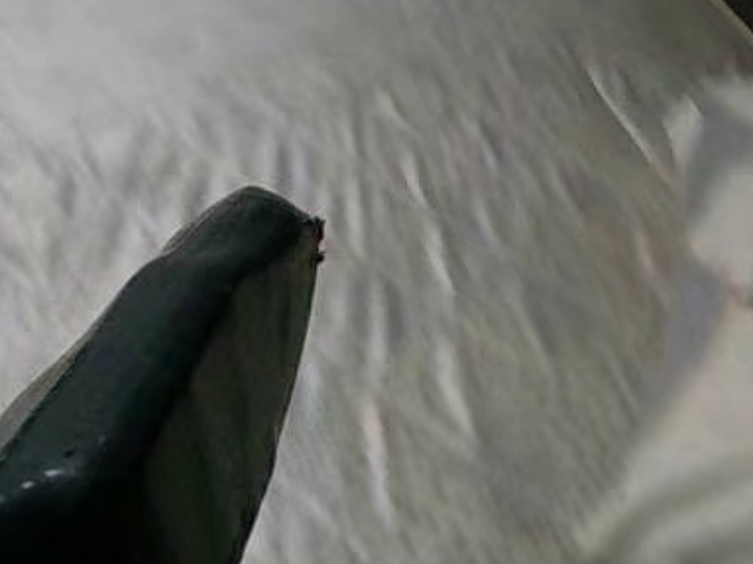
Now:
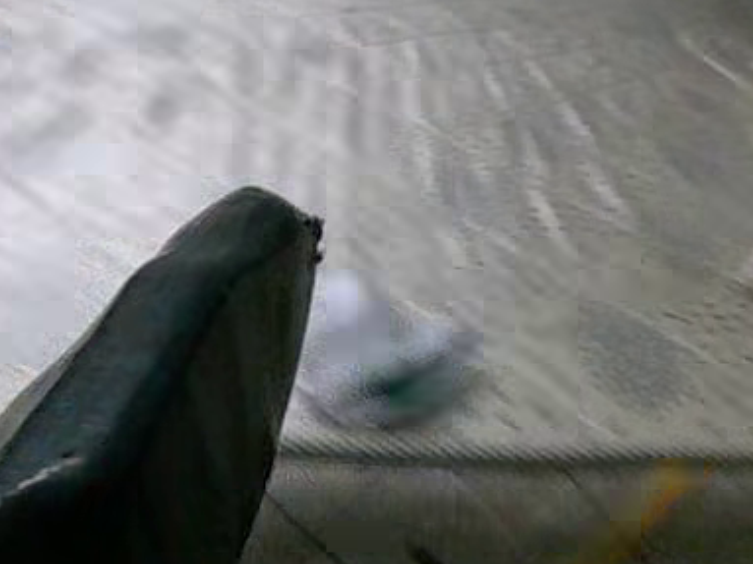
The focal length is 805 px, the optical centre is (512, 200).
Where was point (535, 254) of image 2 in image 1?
[349, 523]
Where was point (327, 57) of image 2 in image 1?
[164, 187]
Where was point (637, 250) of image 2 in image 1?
[469, 496]
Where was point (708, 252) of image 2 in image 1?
[550, 483]
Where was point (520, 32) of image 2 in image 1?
[403, 101]
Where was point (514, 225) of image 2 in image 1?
[333, 472]
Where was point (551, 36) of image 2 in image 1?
[439, 101]
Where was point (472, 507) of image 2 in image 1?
out of view
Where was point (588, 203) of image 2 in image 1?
[427, 416]
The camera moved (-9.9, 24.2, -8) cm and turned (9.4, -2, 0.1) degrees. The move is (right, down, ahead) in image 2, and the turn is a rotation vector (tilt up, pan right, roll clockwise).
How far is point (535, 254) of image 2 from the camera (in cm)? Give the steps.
Match in image 1: (349, 523)
Lens distortion: small
With the camera's turn undone = (349, 523) rotated by (-9.4, 2, -0.1) degrees = (366, 686)
Parallax in y = 686 - 254 = 432 px
Pixels from centre = 686 - 200 = 486 px
Depth = (focal length * move down - pixels from centre * move ahead) / parallax = (805 * 24.2 - 486 * (-8)) / 432 = (19481 - (-3888)) / 432 = 23369 / 432 = 54.1 cm
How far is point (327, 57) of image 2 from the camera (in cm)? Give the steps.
Match in image 1: (164, 187)
Lens distortion: small
With the camera's turn undone = (164, 187) rotated by (-9.4, 2, -0.1) degrees = (193, 320)
Parallax in y = 320 - 57 = 263 px
Pixels from centre = 320 - 200 = 120 px
Depth = (focal length * move down - pixels from centre * move ahead) / parallax = (805 * 24.2 - 120 * (-8)) / 263 = (19481 - (-960)) / 263 = 20441 / 263 = 77.7 cm
